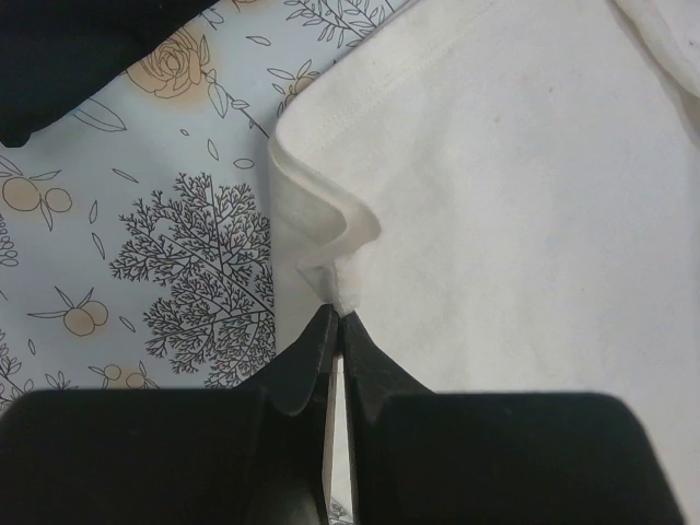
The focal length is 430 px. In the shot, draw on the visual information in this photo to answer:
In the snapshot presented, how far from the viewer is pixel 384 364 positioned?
9.3cm

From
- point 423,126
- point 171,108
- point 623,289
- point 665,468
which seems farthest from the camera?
point 665,468

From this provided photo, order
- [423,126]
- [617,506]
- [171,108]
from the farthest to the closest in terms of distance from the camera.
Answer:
[423,126]
[171,108]
[617,506]

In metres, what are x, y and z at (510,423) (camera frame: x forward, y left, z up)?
(0.032, -0.013, -0.012)

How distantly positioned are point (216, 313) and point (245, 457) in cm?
14.4

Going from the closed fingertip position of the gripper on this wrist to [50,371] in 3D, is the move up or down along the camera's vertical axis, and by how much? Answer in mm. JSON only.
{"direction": "down", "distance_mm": 20}

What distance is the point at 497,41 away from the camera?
7.20 inches

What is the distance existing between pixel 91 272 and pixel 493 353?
17.9 cm

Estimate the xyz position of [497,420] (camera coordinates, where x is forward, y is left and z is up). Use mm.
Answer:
(32, -12, -12)

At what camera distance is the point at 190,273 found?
16.3 cm

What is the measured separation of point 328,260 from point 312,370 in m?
0.077

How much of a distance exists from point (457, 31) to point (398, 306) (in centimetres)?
11.8

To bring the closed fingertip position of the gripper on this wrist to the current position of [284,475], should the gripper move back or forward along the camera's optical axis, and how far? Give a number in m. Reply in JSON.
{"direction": "back", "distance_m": 0.103}

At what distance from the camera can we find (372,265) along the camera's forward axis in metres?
0.182

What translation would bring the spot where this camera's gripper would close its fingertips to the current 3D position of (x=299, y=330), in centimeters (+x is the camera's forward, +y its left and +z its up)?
(2.3, 1.6, -0.8)

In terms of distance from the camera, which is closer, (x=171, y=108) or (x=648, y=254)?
(x=171, y=108)

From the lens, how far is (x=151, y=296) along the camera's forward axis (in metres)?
0.160

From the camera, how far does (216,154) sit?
0.519 ft

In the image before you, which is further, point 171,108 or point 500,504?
point 171,108

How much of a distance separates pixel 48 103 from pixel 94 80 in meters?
0.015

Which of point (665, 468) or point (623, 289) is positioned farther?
point (665, 468)

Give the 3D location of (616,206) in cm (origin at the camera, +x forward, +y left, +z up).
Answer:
(21.9, -14.2, 3.1)

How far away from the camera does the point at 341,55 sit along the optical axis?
0.165 meters

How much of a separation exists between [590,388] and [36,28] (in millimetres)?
286

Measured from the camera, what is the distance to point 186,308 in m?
0.165

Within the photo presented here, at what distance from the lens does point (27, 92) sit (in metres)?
0.124

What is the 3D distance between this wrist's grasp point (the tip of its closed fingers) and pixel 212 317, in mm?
53
